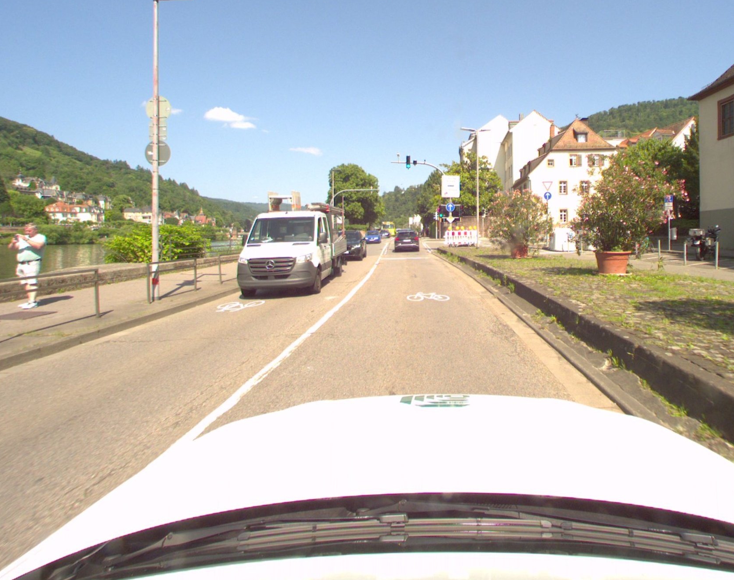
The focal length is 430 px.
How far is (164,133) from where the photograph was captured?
10320 millimetres

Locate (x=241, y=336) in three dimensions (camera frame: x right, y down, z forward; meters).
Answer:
(-1.85, 0.66, 7.01)

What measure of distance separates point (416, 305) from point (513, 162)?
176ft

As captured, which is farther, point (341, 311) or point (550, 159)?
point (550, 159)

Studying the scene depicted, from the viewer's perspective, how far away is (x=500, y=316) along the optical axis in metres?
7.30

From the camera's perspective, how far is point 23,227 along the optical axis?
32.2 ft

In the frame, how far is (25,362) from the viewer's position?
6.47 meters

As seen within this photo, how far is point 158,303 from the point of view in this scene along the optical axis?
10.2m

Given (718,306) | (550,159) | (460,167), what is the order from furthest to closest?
(460,167) > (550,159) > (718,306)

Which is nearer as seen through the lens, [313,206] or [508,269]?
[508,269]

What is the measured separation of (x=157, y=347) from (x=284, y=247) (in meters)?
4.93

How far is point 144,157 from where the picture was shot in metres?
10.4

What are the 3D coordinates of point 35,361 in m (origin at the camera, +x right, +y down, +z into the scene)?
(-4.25, 0.86, 6.46)

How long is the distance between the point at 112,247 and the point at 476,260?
51.1 ft

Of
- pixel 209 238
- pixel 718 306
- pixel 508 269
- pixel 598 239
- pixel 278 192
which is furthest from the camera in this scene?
pixel 209 238

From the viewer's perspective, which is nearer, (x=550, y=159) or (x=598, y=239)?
(x=598, y=239)

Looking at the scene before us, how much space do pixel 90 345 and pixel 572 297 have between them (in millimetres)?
7334

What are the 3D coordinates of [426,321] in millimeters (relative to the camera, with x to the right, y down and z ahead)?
(1040, 515, 7242)

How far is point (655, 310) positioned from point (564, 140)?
152 ft

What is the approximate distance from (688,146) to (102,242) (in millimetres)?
38995

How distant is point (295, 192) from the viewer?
14244 mm

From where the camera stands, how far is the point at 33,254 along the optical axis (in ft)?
32.5

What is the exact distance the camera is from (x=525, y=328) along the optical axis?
6.47 m
